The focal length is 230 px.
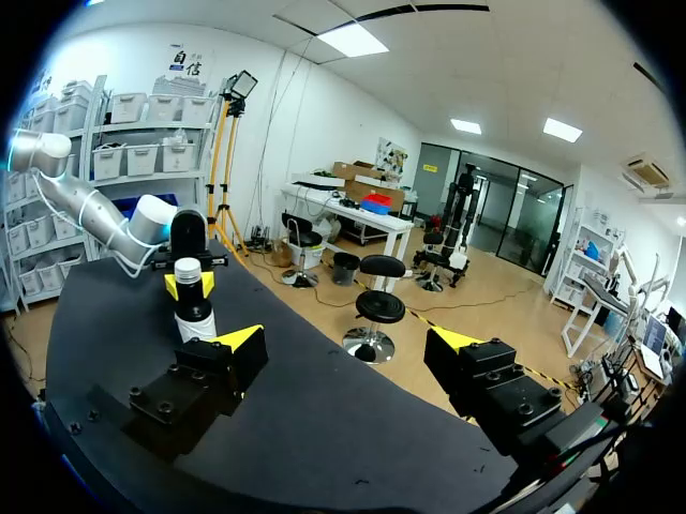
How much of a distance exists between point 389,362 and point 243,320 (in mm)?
1319

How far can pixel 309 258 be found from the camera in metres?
2.384

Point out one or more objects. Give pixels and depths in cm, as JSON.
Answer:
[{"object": "bottle", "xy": [194, 311], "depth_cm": 25.4}]

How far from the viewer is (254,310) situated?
20.01 inches

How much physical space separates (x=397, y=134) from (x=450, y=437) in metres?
4.861

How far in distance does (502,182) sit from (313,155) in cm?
429.8

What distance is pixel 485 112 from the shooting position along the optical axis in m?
2.568

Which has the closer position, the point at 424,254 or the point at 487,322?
the point at 487,322

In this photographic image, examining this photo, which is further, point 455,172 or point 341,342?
point 455,172

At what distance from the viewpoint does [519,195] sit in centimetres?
400.4

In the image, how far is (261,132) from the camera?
7.132 feet

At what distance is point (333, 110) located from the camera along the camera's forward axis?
2.773m

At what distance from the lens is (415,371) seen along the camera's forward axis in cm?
143.8

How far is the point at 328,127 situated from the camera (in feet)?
9.349

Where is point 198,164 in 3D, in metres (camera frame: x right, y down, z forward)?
(-1.390, -0.848, 1.635)

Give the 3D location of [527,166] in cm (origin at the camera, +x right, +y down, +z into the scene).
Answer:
(413.1, -205.7, 368.2)

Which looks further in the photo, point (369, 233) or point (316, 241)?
point (369, 233)

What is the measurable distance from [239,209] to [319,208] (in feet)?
3.154
